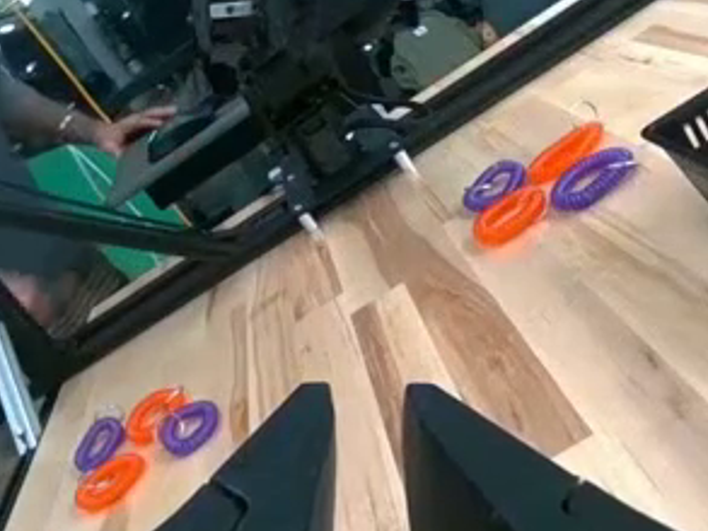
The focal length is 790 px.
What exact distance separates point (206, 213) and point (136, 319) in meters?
0.33

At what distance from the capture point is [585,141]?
56.2cm

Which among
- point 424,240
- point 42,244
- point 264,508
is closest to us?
point 264,508

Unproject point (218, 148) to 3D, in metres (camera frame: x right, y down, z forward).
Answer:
(-0.199, -0.170, 1.140)

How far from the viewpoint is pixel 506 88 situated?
0.75m

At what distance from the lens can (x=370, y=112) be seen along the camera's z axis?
2.508 ft

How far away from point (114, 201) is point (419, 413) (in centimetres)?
110.5

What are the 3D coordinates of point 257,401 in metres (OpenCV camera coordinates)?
(-0.066, 0.093, 0.528)

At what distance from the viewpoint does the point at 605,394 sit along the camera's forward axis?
14.15 inches

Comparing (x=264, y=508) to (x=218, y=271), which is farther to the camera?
(x=218, y=271)

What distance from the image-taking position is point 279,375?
54.0 cm

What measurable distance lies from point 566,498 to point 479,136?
0.65 m

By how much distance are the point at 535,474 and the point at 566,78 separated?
26.00 inches

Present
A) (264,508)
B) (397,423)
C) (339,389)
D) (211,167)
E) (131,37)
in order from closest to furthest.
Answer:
(264,508) < (397,423) < (339,389) < (211,167) < (131,37)

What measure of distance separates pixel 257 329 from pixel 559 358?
28.8 centimetres

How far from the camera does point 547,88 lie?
2.296ft

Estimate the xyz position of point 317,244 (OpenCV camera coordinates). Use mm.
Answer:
(-33, -18, 700)

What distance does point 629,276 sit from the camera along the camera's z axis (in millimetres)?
417

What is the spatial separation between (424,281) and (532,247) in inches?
3.13

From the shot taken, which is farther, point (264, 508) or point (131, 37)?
point (131, 37)

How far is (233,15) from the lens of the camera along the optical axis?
0.54 m

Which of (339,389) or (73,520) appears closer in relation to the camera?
(339,389)

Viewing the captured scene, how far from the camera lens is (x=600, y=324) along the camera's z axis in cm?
40.1
